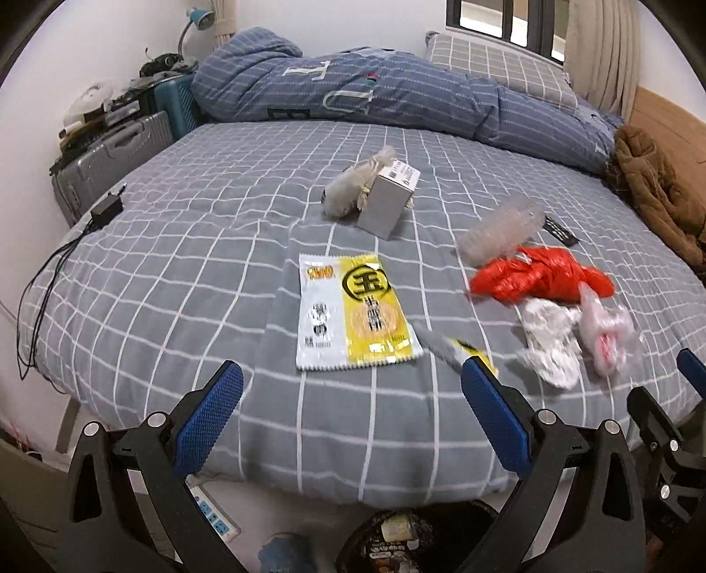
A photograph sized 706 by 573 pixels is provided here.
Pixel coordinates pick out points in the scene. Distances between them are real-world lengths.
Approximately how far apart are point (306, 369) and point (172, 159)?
0.709 meters

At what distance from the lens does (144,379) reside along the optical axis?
179mm

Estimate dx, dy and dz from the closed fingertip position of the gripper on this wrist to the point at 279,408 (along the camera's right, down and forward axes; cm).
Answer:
(-5.0, 4.8, 4.1)

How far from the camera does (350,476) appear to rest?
0.515ft

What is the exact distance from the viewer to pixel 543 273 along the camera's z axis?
0.223m

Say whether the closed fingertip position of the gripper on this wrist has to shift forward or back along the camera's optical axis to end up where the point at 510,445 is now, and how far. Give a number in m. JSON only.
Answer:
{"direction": "back", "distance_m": 0.068}

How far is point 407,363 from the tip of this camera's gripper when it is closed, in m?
0.078

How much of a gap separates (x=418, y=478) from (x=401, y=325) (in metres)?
0.117

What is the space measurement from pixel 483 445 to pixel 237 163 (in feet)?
1.981

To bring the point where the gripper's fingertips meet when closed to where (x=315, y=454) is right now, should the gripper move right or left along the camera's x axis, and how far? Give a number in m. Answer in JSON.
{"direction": "left", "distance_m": 0.024}

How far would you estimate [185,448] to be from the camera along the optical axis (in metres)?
0.058

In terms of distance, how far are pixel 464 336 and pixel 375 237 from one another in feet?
0.478

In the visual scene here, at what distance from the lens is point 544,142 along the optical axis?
24.42 inches

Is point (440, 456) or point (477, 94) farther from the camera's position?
point (477, 94)

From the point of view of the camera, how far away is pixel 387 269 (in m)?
0.267

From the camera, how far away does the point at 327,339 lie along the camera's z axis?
0.646ft

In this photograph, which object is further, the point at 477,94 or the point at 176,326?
the point at 477,94

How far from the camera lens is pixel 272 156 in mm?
514

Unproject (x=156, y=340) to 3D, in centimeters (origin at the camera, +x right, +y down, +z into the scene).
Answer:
(-17.8, 4.7, 19.9)

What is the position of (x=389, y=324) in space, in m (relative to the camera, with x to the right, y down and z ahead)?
(0.030, 0.026, 0.206)

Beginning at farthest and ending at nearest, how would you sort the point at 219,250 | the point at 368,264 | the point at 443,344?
1. the point at 219,250
2. the point at 368,264
3. the point at 443,344

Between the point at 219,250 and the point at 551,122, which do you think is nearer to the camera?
the point at 219,250

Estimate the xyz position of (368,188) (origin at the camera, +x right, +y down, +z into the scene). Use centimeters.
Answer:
(1.9, -10.5, 26.9)

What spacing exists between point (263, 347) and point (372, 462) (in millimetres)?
116

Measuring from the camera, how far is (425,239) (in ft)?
1.011

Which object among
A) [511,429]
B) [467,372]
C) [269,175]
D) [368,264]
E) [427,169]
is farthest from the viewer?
[427,169]

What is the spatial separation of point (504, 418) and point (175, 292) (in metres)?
0.282
